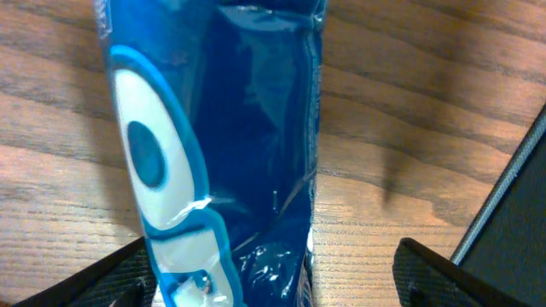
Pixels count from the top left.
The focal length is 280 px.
Own-frame vertical end effector shift toward the blue Oreo packet:
up
camera range to the blue Oreo packet:
0.045 m
sideways move to the blue Oreo packet:
0.009 m to the left
